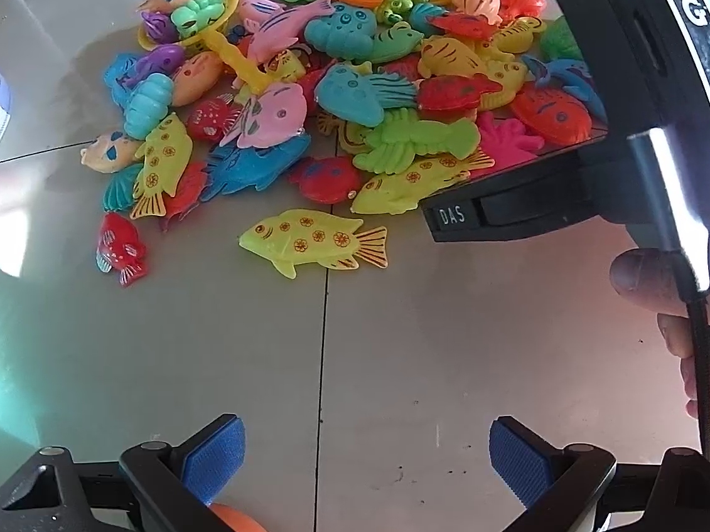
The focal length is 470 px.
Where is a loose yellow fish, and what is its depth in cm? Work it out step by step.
Location: (310, 241)
Opposite edges: (245, 250), (386, 231)
Apparent span = sqrt((386 - 245)**2 + (250 - 231)**2) = 142 px
Real span ~ 7.6 cm
Depth = focal length * real span / apparent span = 470 * 7.6 / 142 = 25.2 cm
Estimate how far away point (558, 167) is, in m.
0.109
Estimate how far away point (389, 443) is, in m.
0.223
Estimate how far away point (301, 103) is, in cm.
22.4
